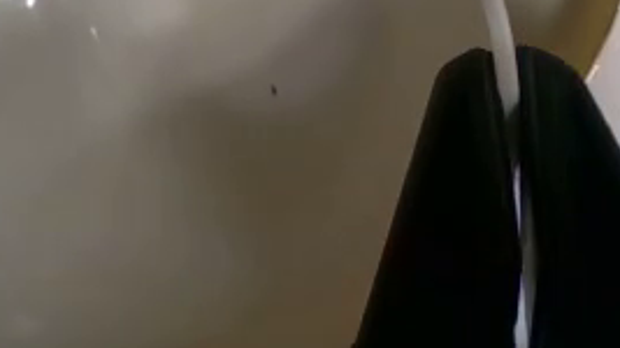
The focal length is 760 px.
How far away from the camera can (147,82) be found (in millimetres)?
202

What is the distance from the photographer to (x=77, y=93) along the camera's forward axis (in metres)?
0.20

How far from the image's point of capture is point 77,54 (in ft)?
0.67

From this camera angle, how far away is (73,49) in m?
0.20

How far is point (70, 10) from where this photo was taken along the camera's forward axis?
0.662 feet
